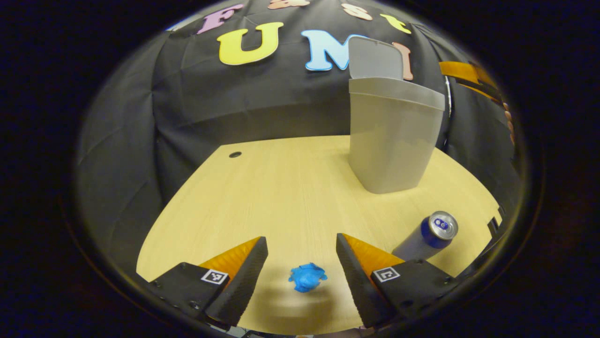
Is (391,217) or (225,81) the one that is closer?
(391,217)

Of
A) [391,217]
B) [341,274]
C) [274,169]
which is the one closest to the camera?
[341,274]

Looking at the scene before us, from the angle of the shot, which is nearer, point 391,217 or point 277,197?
point 391,217

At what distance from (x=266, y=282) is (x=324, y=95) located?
0.787 metres

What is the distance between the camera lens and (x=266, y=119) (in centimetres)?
67.9

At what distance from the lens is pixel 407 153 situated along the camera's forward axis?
258 millimetres

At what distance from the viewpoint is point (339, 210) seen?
0.990 ft

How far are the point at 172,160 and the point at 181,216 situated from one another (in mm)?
719

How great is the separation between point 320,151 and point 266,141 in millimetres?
303

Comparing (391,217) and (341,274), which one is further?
(391,217)

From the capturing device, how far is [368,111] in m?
0.272

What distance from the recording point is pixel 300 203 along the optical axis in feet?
1.072

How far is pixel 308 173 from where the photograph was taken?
0.434 m

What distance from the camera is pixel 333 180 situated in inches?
15.77

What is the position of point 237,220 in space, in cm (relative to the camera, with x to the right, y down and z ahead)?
(-13.0, 11.4, 28.5)

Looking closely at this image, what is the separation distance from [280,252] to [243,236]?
8.2 centimetres

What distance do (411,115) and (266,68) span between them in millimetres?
641

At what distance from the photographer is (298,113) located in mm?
675

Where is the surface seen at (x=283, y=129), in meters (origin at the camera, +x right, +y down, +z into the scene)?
(-0.079, -0.251, 0.721)

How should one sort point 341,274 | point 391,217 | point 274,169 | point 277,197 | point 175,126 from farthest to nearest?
point 175,126
point 274,169
point 277,197
point 391,217
point 341,274

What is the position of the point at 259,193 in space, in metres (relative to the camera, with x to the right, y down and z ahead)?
(-0.100, 0.058, 0.364)

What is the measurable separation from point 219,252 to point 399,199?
41.7 cm

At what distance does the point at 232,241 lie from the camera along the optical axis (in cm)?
23.9
